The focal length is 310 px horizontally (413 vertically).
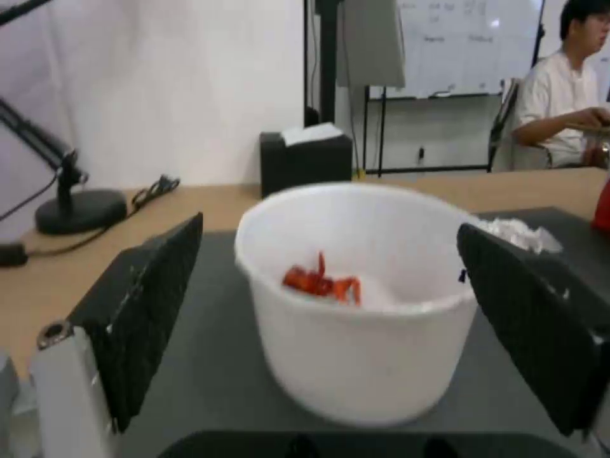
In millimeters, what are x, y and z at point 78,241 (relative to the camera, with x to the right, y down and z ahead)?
(-383, 13, 516)

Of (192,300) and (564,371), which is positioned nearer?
(564,371)

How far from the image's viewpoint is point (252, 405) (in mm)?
257

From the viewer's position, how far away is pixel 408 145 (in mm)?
3099

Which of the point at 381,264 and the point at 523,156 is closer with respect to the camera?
the point at 381,264

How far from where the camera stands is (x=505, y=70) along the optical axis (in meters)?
2.90

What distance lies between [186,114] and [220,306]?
528mm

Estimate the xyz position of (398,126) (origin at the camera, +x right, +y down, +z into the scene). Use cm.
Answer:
(91.7, -77.0, 302.9)

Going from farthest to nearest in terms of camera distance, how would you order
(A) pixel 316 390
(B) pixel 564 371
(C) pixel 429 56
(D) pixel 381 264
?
(C) pixel 429 56, (D) pixel 381 264, (A) pixel 316 390, (B) pixel 564 371

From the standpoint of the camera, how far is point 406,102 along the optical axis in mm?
2954

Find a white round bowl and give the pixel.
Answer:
(356, 305)

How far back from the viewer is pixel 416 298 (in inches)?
13.24

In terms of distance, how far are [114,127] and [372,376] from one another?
794 mm

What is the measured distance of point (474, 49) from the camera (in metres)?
2.82

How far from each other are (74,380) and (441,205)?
0.33 m

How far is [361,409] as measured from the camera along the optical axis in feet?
0.77

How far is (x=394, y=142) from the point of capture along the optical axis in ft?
10.08

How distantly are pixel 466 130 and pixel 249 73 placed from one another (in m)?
3.00
